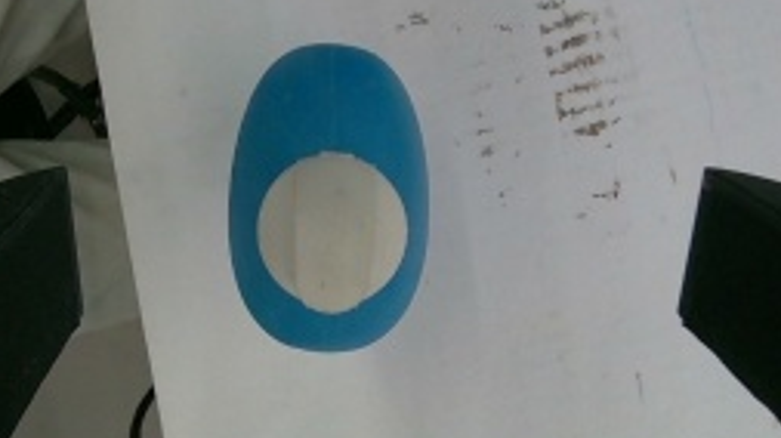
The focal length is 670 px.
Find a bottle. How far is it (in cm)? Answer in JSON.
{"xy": [328, 214], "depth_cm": 14.0}
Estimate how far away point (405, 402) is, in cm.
33.2
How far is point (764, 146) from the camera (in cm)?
33.7
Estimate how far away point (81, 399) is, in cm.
102.4
